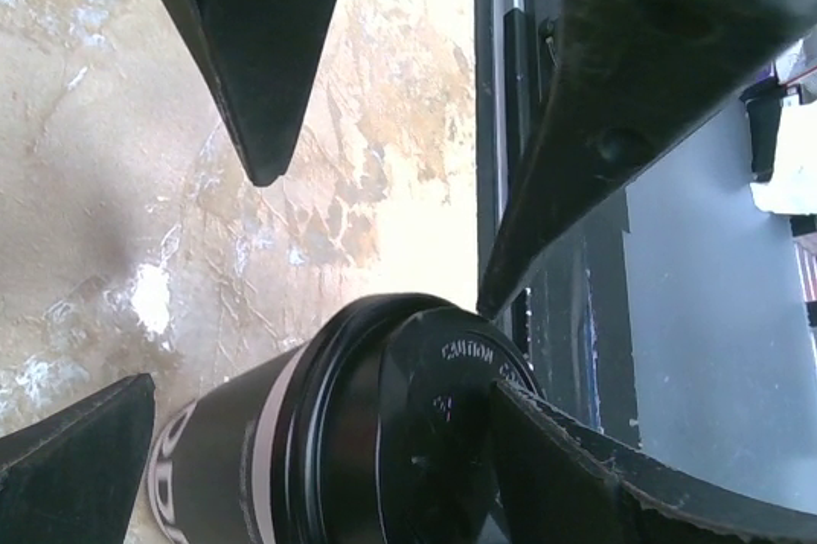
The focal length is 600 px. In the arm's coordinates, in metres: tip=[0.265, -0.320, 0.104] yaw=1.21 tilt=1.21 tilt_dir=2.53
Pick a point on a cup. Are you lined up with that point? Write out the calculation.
Cup: pixel (311, 505)
Spot straight below the gripper: (318, 393)
Offset right in the image ≈ -0.013 m
Offset up in the image ≈ -0.025 m
Image right, in the arm's axes = (cos(yaw), sin(yaw)) = (cos(1.21), sin(1.21)) = (0.353, 0.936)
Image up, in the arm's axes = (-sin(yaw), cos(yaw)) = (-0.936, 0.353)
Move = offset right × image right + offset up × image up = -0.013 × (0.353, 0.936) + (-0.025) × (-0.936, 0.353) = (0.019, -0.021) m
New position = tip + move = (0.265, -0.320) + (0.019, -0.021) = (0.284, -0.341) m
Distance to move = √(0.019² + (-0.021)²) = 0.028 m
Lined up (within 0.02 m)? 0.028 ≥ 0.02, so no
